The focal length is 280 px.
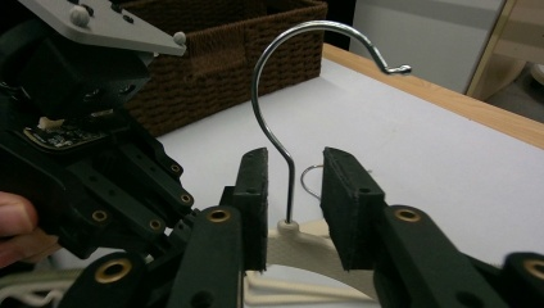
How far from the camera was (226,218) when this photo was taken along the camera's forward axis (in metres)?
0.070

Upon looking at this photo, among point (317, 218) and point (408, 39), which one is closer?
point (317, 218)

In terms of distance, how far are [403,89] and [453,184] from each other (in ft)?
0.784

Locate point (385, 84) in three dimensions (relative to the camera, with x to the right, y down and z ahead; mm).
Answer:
(189, -116, 461)

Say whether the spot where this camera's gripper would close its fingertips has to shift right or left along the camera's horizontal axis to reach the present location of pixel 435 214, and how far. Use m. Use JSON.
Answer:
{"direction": "right", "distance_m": 0.146}

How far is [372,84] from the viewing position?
0.464 metres

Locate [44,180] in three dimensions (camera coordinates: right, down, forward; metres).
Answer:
(-0.094, 0.011, 0.114)

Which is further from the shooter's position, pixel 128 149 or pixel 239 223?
pixel 128 149

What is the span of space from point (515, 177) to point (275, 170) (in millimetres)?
254

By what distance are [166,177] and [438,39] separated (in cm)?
151.7

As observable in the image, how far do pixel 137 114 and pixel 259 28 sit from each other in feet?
0.650

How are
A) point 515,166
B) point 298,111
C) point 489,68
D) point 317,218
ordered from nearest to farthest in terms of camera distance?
point 317,218
point 515,166
point 298,111
point 489,68

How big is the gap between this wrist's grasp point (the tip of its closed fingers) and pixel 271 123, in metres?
0.287

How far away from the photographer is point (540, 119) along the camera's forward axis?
1.302m

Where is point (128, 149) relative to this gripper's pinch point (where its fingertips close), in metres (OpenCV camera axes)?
(-0.088, -0.009, 0.041)

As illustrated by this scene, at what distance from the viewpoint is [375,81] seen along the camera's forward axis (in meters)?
0.471

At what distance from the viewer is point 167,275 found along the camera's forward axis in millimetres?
65

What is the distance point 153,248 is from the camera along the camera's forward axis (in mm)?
137

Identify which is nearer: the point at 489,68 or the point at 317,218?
the point at 317,218

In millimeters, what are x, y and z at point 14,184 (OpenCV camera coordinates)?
(-107, 13, 115)

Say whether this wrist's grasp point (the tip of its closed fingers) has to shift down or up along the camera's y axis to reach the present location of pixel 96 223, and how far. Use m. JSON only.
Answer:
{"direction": "down", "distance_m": 0.023}

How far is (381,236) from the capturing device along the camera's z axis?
0.229ft

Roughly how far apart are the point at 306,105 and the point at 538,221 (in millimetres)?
290

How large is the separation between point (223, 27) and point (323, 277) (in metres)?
0.308

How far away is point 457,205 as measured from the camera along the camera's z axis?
26.9 centimetres

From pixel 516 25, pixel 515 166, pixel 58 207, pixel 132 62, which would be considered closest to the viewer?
pixel 58 207

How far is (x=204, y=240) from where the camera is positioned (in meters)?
0.062
